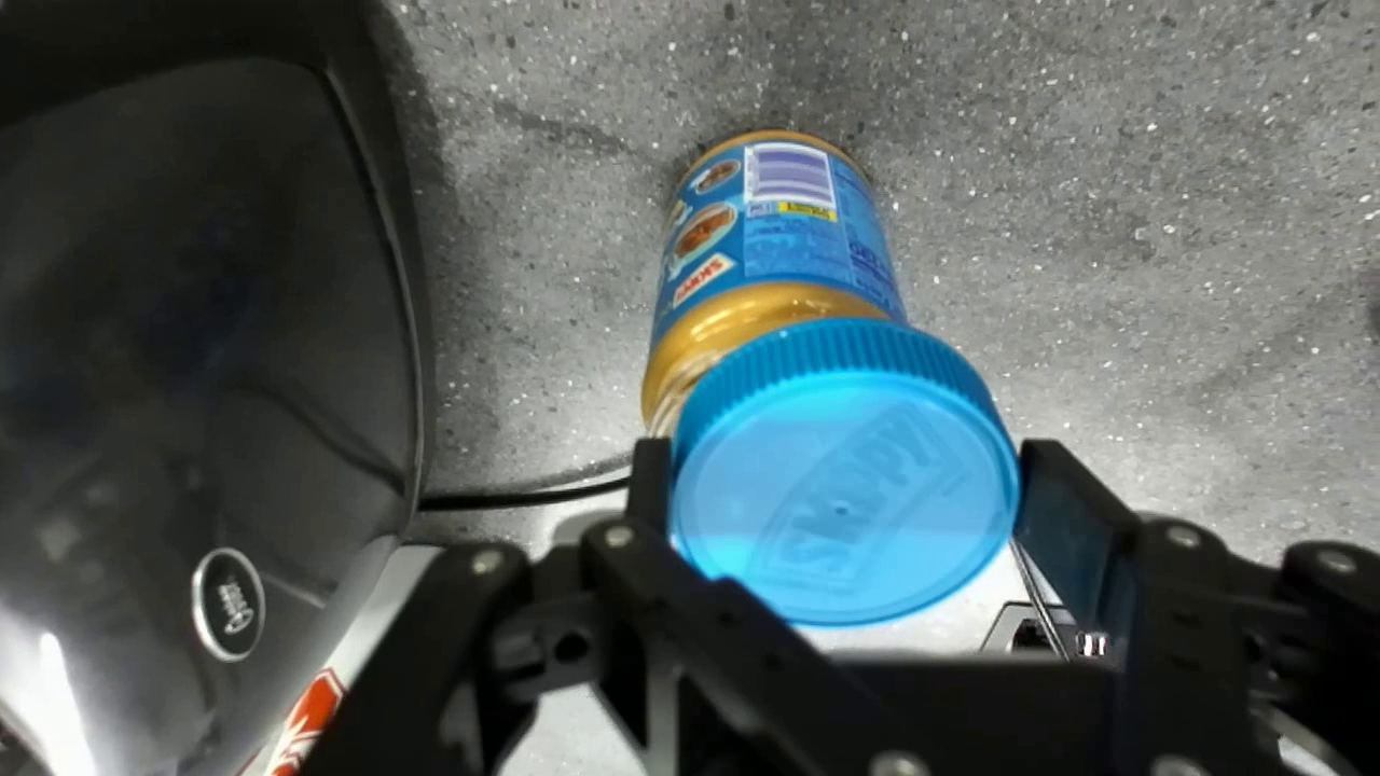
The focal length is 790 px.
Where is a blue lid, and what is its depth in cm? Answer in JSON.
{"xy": [845, 494], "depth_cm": 15.8}
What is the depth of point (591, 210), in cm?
28.3
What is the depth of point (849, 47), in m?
0.24
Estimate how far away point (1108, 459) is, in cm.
35.9
